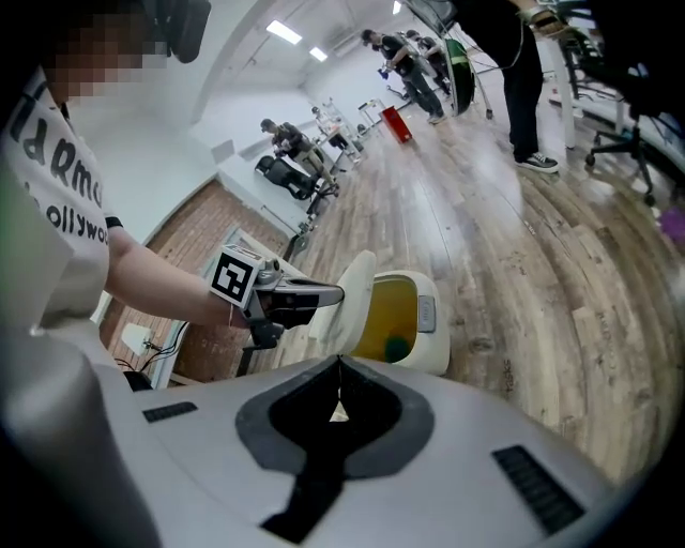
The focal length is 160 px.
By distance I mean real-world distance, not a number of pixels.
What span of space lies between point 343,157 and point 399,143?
106.56 inches

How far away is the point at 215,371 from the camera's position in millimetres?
1164

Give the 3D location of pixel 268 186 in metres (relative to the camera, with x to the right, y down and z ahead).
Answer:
(-1.016, -1.249, 1.990)

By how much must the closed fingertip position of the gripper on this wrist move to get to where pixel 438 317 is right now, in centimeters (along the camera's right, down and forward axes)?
(17.3, 1.8, 14.1)

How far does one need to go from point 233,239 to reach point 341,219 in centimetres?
111.3

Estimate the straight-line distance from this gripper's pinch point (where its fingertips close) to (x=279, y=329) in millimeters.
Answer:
164

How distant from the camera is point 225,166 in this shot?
1.529 meters

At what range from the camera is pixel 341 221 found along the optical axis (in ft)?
5.585

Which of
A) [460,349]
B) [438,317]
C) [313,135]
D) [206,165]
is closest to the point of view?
[438,317]

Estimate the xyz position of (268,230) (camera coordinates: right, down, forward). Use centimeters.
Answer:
(-99.5, -62.0, 206.7)

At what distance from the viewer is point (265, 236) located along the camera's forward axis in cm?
202.4

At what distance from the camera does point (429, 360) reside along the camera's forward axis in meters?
0.239

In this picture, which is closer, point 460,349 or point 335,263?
point 460,349

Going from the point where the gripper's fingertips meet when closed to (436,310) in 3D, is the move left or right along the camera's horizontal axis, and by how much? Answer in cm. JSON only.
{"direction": "right", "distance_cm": 16.7}

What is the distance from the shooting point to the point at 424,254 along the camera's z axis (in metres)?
0.792

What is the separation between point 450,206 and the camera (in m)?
0.822

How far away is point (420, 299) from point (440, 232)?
70.9 cm

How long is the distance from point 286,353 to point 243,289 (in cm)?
113.7

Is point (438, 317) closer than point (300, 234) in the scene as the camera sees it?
Yes

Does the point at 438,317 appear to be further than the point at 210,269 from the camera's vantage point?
No

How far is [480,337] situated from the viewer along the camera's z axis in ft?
1.457

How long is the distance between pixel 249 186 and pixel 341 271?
171.4 cm

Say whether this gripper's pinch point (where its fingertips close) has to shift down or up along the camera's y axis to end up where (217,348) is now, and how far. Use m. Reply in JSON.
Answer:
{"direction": "down", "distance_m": 0.642}

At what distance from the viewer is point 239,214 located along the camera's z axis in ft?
5.848

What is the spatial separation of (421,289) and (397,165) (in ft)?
6.199

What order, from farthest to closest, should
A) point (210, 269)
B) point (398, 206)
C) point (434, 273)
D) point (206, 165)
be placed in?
point (206, 165) > point (398, 206) > point (210, 269) > point (434, 273)

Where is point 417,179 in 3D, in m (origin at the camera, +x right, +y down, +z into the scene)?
(0.655, -0.821, 1.179)
